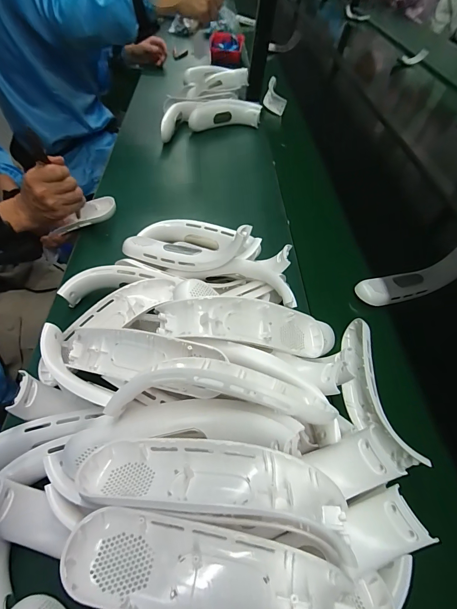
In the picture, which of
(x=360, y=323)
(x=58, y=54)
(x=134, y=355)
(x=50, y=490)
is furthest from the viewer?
(x=58, y=54)

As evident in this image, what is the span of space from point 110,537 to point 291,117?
1292 millimetres

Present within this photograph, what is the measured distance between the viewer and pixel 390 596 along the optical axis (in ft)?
0.79

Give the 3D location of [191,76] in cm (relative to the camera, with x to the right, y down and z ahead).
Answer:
(-12.1, -71.3, 106.7)

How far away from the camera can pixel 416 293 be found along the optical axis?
0.57 metres

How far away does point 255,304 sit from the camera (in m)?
0.36

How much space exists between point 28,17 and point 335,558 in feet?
3.80

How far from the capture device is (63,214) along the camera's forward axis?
1.671 ft

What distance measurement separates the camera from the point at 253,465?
9.00 inches

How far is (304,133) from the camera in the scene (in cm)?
122.3

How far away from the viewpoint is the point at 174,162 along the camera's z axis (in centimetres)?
79.5

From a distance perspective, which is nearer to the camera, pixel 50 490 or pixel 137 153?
pixel 50 490

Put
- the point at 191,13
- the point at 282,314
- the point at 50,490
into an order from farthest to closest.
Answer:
the point at 191,13
the point at 282,314
the point at 50,490

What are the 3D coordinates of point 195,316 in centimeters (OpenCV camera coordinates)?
(-3.6, 1.4, 33.9)

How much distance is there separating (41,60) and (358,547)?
1274mm

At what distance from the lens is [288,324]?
38.8 cm

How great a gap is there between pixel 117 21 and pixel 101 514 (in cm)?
94.3

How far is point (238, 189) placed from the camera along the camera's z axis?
76.0 cm

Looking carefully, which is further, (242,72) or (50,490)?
(242,72)

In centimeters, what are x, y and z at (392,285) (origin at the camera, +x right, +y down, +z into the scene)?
(27.1, -2.8, 55.7)

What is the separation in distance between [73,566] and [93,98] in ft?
4.49

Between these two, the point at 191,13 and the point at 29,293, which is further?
the point at 191,13

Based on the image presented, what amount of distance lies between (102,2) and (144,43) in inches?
20.84
